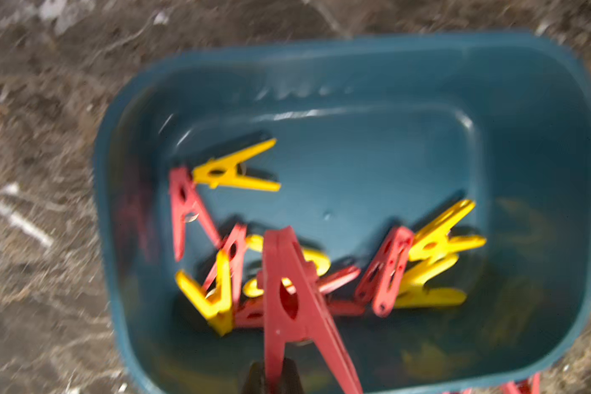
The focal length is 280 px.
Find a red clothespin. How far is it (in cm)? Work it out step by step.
Pixel: (378, 287)
Endpoints: (372, 302), (411, 232)
Size in the image = sqrt((411 - 372)**2 + (302 - 232)**2) = 80 px
Physical size ~ 5.3 cm
Depth = focal length * physical size / size in the image = 280 * 5.3 / 80 = 18.6 cm
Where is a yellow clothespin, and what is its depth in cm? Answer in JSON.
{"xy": [218, 173], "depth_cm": 18.3}
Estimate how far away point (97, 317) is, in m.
0.20
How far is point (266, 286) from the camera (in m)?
0.07
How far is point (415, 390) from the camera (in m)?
0.14
